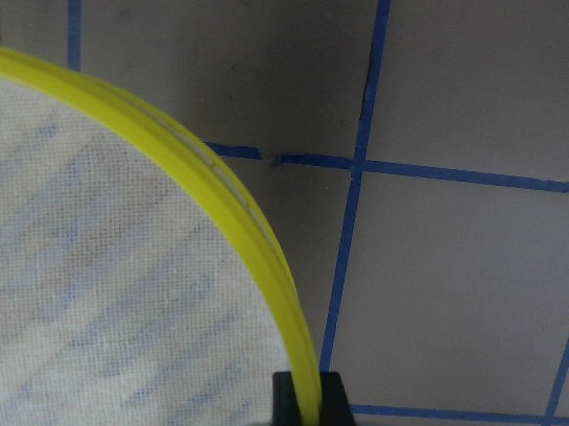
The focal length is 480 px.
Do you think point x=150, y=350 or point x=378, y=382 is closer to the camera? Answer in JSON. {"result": "point x=150, y=350"}
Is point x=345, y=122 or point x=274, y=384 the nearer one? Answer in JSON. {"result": "point x=274, y=384"}
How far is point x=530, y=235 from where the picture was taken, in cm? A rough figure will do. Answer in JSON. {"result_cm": 44}
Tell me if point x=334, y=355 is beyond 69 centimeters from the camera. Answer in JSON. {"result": false}
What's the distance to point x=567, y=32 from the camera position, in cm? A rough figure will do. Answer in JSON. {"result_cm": 40}
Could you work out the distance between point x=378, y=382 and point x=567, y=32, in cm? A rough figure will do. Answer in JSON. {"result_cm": 35}
